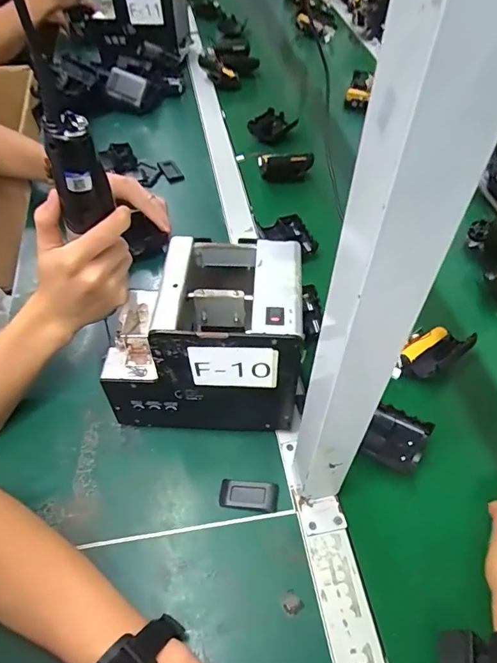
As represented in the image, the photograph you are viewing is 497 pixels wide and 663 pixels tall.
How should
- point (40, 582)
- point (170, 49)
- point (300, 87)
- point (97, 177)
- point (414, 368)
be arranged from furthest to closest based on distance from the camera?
point (300, 87), point (170, 49), point (414, 368), point (97, 177), point (40, 582)

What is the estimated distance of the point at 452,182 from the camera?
18.3 centimetres

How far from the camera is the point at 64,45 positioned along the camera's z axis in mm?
1247

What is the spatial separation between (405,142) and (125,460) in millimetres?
381

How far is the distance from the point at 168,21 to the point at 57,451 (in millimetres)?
936

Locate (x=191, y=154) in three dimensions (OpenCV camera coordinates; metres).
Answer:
(-0.105, -0.318, 0.918)

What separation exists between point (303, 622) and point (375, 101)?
359 millimetres

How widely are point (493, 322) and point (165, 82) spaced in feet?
2.670

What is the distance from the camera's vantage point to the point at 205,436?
0.458 meters

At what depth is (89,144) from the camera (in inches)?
15.19

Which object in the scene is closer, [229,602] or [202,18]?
[229,602]

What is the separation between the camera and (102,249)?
1.425 feet

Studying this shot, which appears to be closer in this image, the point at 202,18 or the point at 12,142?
the point at 12,142

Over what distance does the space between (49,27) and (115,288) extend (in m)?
1.085

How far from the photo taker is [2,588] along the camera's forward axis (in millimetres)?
303

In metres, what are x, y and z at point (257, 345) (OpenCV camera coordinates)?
(0.008, 0.015, 0.364)

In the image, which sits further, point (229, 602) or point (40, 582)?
point (229, 602)

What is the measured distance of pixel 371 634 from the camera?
32.9 centimetres

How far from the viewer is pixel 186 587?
0.354 m

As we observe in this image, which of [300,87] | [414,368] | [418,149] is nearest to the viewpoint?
[418,149]

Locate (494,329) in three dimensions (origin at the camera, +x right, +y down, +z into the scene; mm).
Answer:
(327, 3, 595)

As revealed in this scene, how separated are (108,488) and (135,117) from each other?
2.547 feet

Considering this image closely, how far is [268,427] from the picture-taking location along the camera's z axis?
45.1 cm
